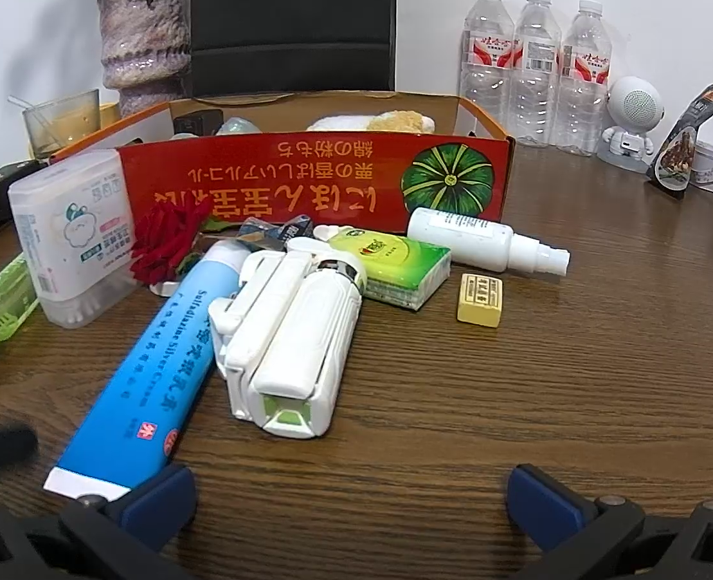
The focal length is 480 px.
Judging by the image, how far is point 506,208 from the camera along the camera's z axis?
38.0 cm

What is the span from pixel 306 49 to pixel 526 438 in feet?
1.689

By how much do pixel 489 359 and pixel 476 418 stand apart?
0.128ft

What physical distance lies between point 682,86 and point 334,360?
707 millimetres

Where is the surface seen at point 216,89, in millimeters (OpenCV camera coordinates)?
(-177, -262, 560)

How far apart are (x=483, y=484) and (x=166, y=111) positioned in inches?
19.53

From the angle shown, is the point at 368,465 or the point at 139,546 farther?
the point at 368,465

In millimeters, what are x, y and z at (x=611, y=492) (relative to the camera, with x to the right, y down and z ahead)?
(92, 69, 142)

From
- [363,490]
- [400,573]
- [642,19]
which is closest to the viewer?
[400,573]

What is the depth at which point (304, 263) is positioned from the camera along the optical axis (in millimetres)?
218

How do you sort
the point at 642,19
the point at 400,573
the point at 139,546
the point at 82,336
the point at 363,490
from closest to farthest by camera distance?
the point at 139,546 < the point at 400,573 < the point at 363,490 < the point at 82,336 < the point at 642,19

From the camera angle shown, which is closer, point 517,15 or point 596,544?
point 596,544

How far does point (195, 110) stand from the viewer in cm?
49.0

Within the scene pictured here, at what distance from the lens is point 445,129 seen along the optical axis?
486mm

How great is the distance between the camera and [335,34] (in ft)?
1.678

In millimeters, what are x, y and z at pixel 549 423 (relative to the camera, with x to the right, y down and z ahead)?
(77, 51, 173)

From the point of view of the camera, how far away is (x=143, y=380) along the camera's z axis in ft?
0.557

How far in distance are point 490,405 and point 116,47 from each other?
25.07 inches

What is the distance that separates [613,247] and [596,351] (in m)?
0.151

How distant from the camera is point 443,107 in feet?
1.562

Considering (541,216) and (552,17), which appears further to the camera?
(552,17)

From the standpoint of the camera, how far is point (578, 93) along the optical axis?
1.847ft

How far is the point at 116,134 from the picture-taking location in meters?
0.385
